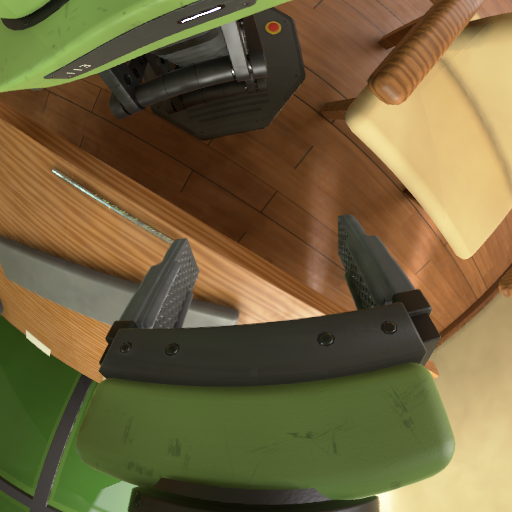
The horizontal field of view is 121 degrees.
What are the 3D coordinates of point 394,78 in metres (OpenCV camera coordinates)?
(0.189, -0.242, 0.229)

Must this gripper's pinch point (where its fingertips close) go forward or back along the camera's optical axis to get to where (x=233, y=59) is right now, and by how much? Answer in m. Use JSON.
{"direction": "forward", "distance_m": 0.100}

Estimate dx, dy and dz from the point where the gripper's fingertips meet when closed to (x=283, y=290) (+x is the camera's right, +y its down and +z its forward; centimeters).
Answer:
(4.2, 6.6, 25.4)

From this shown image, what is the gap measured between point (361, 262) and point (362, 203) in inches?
43.34

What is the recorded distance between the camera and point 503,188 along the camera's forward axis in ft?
1.465

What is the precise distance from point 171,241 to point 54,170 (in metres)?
0.248

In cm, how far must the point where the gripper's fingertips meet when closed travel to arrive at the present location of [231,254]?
24.1

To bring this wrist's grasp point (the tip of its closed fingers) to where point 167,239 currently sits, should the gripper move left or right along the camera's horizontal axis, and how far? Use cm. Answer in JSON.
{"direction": "left", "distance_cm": 14.0}

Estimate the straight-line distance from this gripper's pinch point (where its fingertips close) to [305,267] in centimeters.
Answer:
115.7

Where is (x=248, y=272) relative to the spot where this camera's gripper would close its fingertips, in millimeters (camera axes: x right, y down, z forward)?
(-17, 33, 235)

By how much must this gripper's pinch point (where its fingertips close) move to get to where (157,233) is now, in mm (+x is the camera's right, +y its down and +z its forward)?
(-155, -27, 194)

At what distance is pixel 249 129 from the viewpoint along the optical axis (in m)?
0.702

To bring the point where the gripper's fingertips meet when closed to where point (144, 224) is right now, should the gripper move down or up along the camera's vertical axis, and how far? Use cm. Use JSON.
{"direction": "up", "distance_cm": 4.1}

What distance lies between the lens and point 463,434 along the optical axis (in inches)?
39.71

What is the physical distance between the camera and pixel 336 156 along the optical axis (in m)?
0.955

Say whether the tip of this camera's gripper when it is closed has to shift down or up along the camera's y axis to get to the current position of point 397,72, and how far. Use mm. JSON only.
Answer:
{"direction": "up", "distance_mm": 244}

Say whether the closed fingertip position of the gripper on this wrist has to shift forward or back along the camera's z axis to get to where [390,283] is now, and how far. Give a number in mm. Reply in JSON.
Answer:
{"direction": "back", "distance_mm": 71}

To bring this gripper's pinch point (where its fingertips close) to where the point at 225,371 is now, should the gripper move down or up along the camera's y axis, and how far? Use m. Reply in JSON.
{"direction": "down", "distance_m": 0.036}

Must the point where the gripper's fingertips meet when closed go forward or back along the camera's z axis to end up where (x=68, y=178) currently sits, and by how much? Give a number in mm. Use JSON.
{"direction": "forward", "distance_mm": 143}
